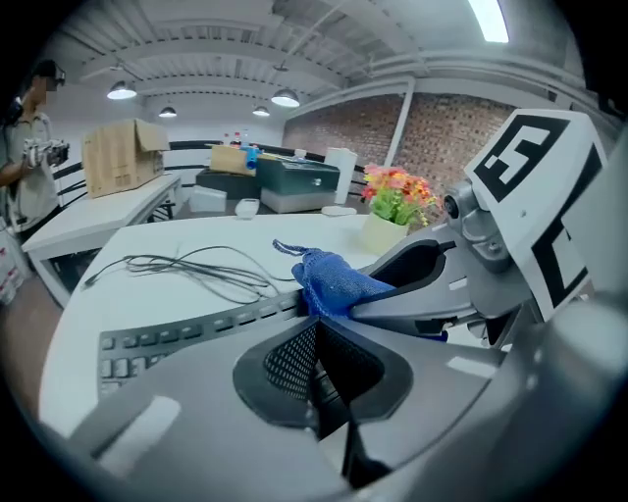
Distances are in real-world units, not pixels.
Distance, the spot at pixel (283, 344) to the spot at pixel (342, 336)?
roughly 34 mm
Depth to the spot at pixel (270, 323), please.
roughly 120 mm
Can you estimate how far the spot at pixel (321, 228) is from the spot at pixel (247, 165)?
roughly 290 mm
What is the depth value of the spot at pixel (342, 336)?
roughly 76 mm
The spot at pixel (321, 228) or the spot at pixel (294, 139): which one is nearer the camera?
the spot at pixel (321, 228)
